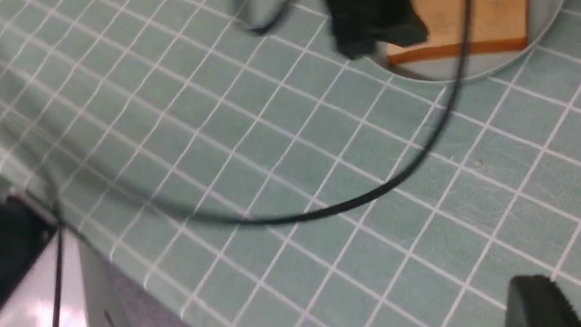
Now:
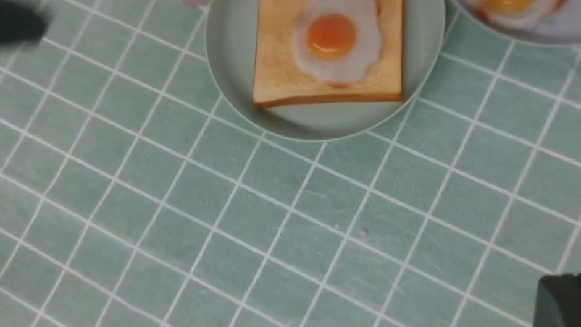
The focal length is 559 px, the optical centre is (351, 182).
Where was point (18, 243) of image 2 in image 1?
[171, 170]
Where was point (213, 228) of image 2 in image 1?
[338, 159]
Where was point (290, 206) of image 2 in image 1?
[409, 140]
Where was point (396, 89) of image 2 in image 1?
[521, 35]
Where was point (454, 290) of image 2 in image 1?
[568, 217]
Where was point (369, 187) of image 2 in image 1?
[485, 124]
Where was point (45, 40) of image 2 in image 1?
[211, 12]
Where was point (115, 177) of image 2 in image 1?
[258, 117]
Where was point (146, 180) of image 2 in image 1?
[283, 120]
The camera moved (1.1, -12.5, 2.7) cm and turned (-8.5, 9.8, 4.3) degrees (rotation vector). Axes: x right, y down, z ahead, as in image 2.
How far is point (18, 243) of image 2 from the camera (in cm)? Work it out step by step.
Match in image 1: (171, 170)
Lens distortion: small
With the camera's turn undone = (171, 170) rotated by (8.5, -9.8, -4.3) degrees = (51, 101)
Shift in y = 101 − 243 = -142 px
Pixels from centre = 101 − 182 = -81 px
Depth = (focal length × move down − pixels from centre × move ahead) / shift = (559 × (-12.5) − (-81) × 2.7) / (-142) = (-6987.5 − (-218.7)) / (-142) = -6768.8 / (-142) = 47.7 cm
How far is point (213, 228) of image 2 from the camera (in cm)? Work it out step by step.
Match in image 1: (338, 159)
Lens distortion: small
With the camera's turn undone = (338, 159) rotated by (8.5, -9.8, -4.3) degrees = (235, 78)
Shift in y = 78 − 228 = -150 px
Pixels from centre = 78 − 182 = -104 px
Depth = (focal length × move down − pixels from centre × move ahead) / shift = (559 × (-12.5) − (-104) × 2.7) / (-150) = (-6987.5 − (-280.8)) / (-150) = -6706.7 / (-150) = 44.7 cm
